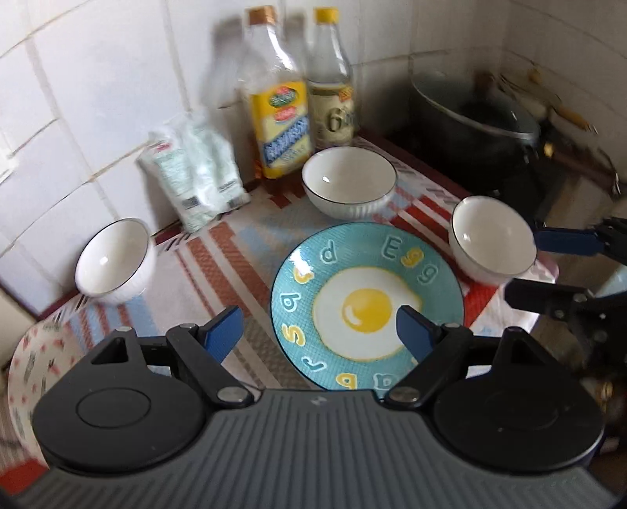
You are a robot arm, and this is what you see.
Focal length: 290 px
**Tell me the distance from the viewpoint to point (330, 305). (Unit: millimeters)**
In this image, the depth of point (330, 305) is roughly 308 mm.

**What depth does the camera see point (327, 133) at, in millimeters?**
Relative to the camera, point (327, 133) sits at a depth of 417 mm.

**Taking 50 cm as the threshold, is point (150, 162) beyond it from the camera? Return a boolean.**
false

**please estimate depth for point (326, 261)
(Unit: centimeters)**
The z-distance from the camera to point (326, 261) is 33.6 cm.

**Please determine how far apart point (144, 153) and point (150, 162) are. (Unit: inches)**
The straight-line distance between point (144, 153) and point (150, 162) is 0.6 in.

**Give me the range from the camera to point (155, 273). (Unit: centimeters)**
The distance between the lens and point (155, 273) is 34.7 cm.

